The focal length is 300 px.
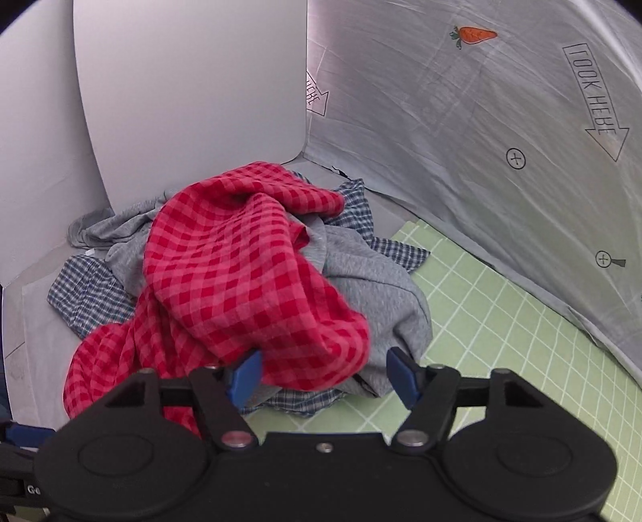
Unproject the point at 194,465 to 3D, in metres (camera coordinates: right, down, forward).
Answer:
(-0.025, 0.035, 0.044)

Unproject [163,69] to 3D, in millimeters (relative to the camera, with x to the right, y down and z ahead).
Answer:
(-217, -277, 278)

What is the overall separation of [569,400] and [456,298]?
21.5 cm

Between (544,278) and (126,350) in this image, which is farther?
(544,278)

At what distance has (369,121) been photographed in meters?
0.460

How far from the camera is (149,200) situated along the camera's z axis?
1.200ft

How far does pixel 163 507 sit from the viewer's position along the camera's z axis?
1.29 inches

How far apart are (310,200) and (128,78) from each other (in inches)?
11.80

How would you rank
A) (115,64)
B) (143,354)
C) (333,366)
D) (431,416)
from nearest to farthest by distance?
(431,416) → (333,366) → (143,354) → (115,64)

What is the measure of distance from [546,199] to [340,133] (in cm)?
37.3

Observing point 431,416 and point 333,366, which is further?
point 333,366

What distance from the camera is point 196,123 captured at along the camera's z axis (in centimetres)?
36.4

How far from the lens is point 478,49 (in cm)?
26.6

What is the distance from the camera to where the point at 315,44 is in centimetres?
41.9

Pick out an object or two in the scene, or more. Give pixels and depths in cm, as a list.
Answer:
- printed grey sheet (462, 121): 34.5 cm
- green gridded mat (502, 321): 33.7 cm

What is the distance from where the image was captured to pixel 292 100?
1.516ft

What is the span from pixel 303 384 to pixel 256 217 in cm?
11.8

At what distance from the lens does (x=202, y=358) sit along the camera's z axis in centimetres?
16.8
